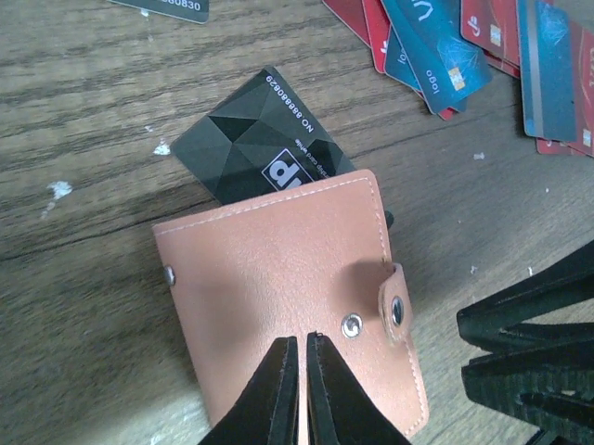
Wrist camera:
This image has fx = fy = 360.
what is distance of point (424, 367) to the camera
Use centimetres. -> 16.8 cm
Which object lies further away from the lens, point (211, 89) or point (447, 26)? -> Point (447, 26)
Which one is closer to the lens, point (316, 327) or point (474, 186), in this image? -> Point (316, 327)
In the actual world, point (553, 323) is how far from point (474, 186)? Use centimetres. -> 10.2 cm
depth from camera for point (421, 423)
Use centimetres. -> 14.5 cm
